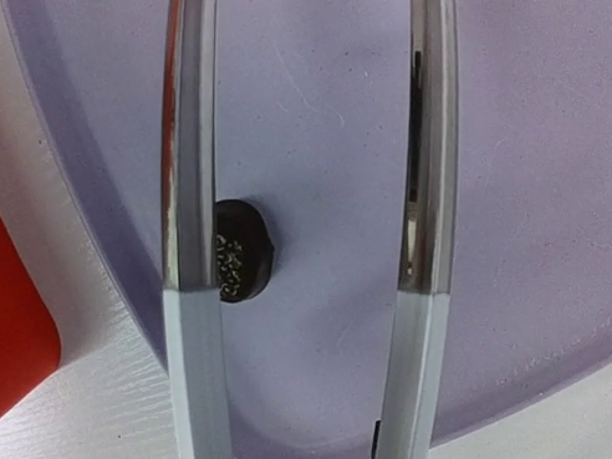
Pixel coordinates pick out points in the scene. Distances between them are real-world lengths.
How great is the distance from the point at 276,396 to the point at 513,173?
10.7 centimetres

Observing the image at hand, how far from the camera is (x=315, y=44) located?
0.117m

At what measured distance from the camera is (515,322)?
12.8 centimetres

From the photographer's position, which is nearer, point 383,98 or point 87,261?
point 383,98

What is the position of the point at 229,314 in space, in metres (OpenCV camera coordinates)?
(-0.025, 0.028, 0.136)

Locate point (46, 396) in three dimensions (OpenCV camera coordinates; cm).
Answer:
(-11.4, 7.3, 15.4)

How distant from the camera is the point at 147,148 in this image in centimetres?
12.8

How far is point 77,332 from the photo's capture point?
0.478 ft

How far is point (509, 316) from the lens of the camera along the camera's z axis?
128mm

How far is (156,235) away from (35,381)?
77 mm

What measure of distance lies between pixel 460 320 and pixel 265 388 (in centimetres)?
7.0

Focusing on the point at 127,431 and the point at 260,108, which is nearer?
the point at 260,108

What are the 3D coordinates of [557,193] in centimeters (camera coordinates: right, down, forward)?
(8.0, -1.2, 11.9)

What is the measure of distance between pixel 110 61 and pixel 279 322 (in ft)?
0.336

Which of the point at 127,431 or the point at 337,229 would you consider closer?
the point at 337,229

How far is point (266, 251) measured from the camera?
0.401 feet

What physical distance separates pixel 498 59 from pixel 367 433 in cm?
13.2

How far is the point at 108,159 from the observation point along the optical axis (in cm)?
12.9

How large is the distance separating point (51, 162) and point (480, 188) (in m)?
0.145

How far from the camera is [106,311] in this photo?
142 mm

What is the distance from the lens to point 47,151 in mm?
133
